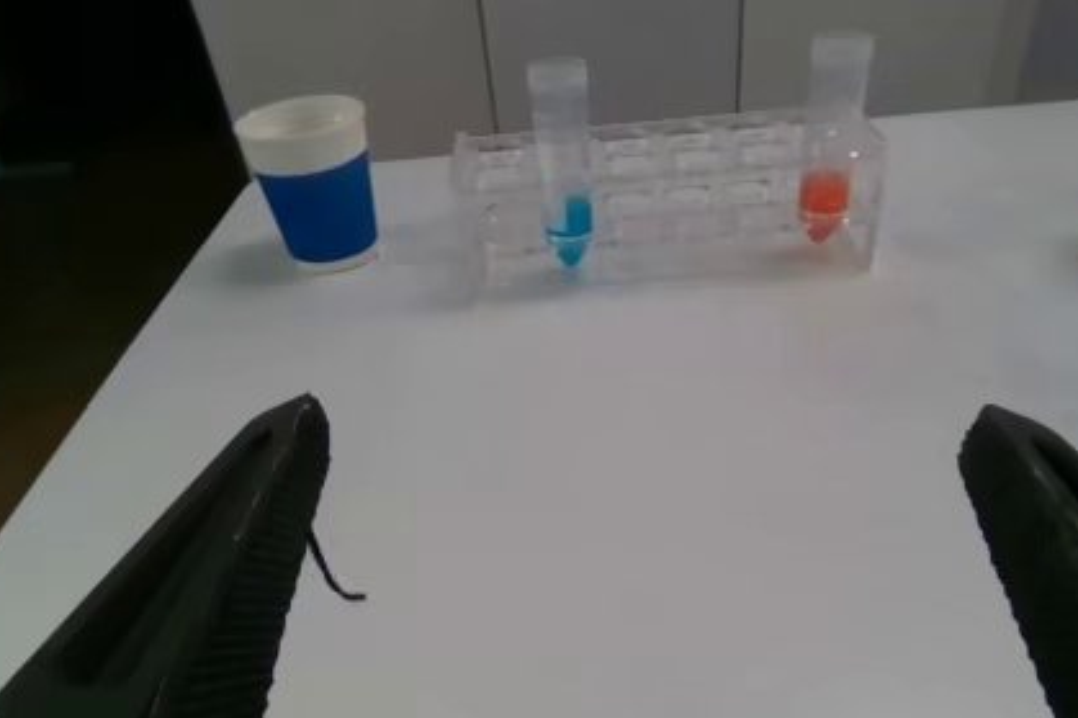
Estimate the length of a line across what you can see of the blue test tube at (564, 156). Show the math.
Actual size ≈ 11.0 cm
Edges: (555, 60), (575, 265)
Apparent size = √((575 - 555)² + (265 - 60)²) = 206 px
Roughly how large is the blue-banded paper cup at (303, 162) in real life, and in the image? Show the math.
Actual size ≈ 10.7 cm
Edges: (297, 99), (315, 271)
Apparent size = √((315 - 297)² + (271 - 99)²) = 173 px
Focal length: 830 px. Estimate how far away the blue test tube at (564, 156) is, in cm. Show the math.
Depth = focal length × actual size / apparent size = 830 × 11.0 / 206 = 44.3 cm
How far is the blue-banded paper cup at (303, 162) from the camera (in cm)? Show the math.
Depth = focal length × actual size / apparent size = 830 × 10.7 / 173 = 51.3 cm
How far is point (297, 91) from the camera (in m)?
1.264
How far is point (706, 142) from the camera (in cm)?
49.7
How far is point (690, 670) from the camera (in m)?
0.290
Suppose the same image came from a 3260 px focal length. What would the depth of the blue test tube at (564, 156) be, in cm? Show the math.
Depth = focal length × actual size / apparent size = 3260 × 11.0 / 206 = 174.1 cm
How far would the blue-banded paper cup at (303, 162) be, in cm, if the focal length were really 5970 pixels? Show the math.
Depth = focal length × actual size / apparent size = 5970 × 10.7 / 173 = 369.2 cm
